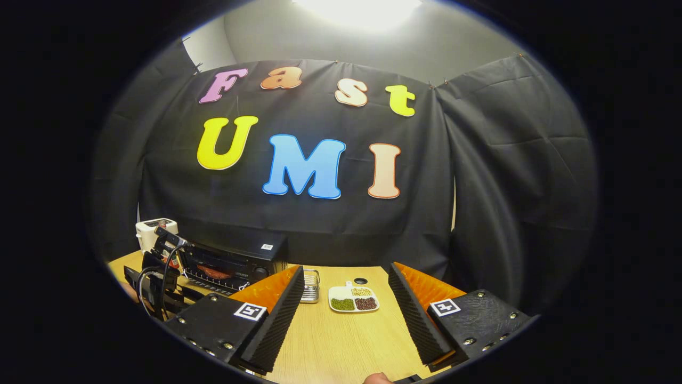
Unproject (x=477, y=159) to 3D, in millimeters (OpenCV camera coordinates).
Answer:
(677, -204, 649)

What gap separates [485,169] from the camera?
609mm

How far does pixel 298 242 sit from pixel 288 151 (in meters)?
0.462

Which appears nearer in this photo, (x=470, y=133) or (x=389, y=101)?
(x=470, y=133)

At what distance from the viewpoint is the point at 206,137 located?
62.4 centimetres

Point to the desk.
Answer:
(341,346)

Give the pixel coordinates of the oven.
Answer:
[231, 261]

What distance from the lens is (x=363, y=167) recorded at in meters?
0.777

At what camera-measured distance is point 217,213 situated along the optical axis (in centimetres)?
65.0

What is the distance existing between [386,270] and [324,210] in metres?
0.453

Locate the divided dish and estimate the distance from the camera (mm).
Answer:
(353, 298), 432 mm

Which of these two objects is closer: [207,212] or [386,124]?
[207,212]

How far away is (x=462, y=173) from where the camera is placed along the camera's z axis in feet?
2.396

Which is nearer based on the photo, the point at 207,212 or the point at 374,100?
the point at 207,212

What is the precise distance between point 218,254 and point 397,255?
2.490ft

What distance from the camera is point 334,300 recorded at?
42.1 centimetres

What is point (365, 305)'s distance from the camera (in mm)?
399

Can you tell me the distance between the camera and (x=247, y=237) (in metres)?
0.472

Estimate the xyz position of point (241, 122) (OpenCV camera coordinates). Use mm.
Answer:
(-496, -408, 666)

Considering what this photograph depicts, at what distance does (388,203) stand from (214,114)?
1.065 meters
